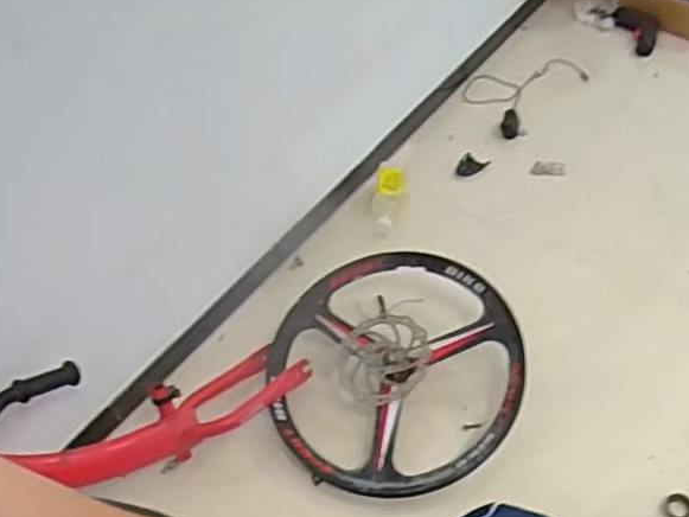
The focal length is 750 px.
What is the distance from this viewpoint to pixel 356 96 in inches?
53.21

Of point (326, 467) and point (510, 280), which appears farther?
point (510, 280)

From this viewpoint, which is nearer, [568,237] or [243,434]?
[243,434]

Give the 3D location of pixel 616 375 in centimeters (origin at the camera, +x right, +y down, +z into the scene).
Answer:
(46.4, 19.6, 121.9)

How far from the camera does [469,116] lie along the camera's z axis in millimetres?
1723

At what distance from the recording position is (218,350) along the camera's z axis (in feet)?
4.72

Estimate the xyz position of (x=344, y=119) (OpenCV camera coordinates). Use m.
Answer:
(0.008, -0.233, 1.366)

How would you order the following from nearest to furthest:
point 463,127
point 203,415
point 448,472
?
point 448,472 → point 203,415 → point 463,127

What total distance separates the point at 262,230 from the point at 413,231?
0.31 meters

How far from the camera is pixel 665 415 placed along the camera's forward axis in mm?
1144

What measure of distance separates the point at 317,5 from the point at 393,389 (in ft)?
1.76

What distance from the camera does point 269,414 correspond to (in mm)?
1195

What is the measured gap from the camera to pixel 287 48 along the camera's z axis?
1.03 m

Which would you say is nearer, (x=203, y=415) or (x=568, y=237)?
(x=203, y=415)

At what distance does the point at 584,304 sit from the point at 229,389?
25.17 inches

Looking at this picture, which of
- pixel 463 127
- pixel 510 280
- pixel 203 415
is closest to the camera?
pixel 203 415

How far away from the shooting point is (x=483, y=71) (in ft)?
6.05

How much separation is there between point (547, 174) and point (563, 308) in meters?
0.35

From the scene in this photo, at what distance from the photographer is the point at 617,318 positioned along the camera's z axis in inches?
50.83

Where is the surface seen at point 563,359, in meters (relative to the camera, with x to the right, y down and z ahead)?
(0.380, 0.174, 1.251)

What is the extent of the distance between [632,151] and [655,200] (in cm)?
15.0

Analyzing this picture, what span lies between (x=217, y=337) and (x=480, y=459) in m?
0.56

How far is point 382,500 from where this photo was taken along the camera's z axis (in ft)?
3.63
